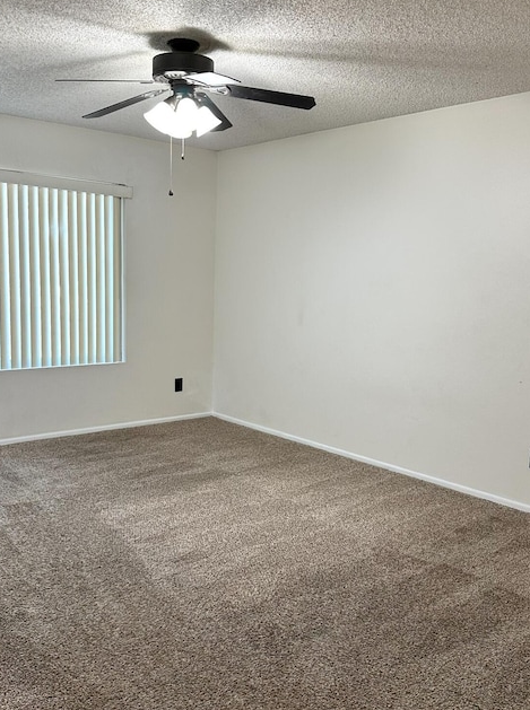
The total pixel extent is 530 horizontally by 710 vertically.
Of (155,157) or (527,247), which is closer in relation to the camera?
(527,247)

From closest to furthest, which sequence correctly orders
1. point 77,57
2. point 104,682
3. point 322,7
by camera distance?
point 104,682 < point 322,7 < point 77,57

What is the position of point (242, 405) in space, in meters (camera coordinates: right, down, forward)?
(-0.19, 0.42, 5.66)

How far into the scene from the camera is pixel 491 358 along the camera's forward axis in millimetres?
3904

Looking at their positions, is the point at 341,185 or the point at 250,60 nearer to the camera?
the point at 250,60

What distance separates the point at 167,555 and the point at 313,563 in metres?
0.65

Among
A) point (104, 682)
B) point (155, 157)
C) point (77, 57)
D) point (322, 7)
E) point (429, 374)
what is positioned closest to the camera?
point (104, 682)

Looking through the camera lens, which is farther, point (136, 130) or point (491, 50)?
point (136, 130)

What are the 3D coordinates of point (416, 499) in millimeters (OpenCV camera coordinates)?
(868, 831, 3925)

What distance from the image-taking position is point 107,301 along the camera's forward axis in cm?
526

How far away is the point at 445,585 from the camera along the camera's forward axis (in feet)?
9.32

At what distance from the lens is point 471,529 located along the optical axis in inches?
137

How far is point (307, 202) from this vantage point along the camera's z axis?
4.96 meters

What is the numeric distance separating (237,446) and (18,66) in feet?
9.19

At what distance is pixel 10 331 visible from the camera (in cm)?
477

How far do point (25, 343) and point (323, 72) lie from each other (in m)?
2.80

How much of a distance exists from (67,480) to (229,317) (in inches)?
85.1

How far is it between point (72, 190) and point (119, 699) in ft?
12.3

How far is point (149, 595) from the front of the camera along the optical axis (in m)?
2.68

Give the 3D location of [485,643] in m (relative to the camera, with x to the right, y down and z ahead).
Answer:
(0.77, 1.02, 2.40)

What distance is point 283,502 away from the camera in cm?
380

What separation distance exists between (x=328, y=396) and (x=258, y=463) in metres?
0.75

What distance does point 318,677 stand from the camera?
2168mm
